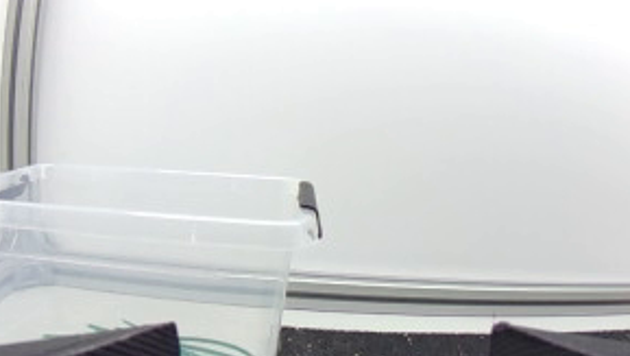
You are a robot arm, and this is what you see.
Input: So which is further, the bin @ 138,243 or the surface at 188,134? Use a full sentence.
Output: When the bin @ 138,243 and the surface at 188,134 are compared by camera distance, the farther is the surface at 188,134.
Input: Quick one: depth of the surface at 391,101? Report lengths in inches. Use a full sentence.
Output: The surface at 391,101 sits 24.1in from the camera.
Input: How far does the camera sit from the surface at 441,317? Report lengths in inches. Use a full sentence.
Output: The scene depth at the surface at 441,317 is 23.2in.
Input: Where along the depth axis is the surface at 594,293, counting from the camera? Report lengths in inches. Use a full sentence.
Output: The surface at 594,293 is at a depth of 24.1in.
